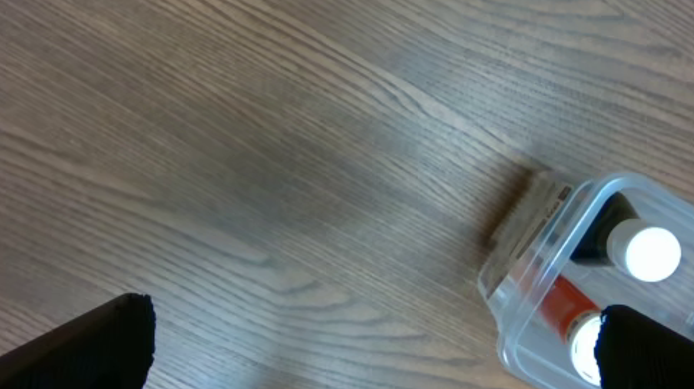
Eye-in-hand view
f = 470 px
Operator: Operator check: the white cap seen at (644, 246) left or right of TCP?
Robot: right
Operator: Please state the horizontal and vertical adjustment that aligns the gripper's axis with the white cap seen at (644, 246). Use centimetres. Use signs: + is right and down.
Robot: (14.0, 7.4)
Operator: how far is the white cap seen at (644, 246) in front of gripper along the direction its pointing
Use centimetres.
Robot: 12.4
